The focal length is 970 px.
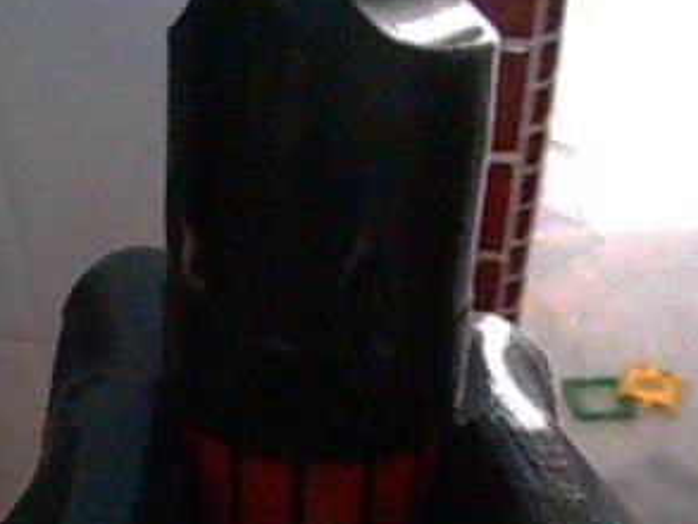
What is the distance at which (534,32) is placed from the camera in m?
0.401

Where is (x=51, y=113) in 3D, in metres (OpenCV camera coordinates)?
(-0.137, -0.068, 0.440)

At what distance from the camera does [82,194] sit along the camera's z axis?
464 millimetres

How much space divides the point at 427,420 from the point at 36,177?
1.384 ft

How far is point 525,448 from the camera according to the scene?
0.238 ft

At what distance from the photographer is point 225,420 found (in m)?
0.070

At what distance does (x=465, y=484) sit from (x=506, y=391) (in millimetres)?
10

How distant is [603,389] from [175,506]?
123.9cm

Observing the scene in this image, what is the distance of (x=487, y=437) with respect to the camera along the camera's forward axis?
0.075 meters

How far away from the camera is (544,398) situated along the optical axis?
0.084 m

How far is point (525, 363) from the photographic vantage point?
87 millimetres

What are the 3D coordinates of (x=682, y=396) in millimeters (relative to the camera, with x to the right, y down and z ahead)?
(404, 167, 1242)

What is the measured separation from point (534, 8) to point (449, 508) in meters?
0.348

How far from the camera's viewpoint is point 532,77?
415 millimetres

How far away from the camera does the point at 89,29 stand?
1.357 ft

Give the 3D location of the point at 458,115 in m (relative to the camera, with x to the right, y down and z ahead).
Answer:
(0.007, -0.009, 0.064)
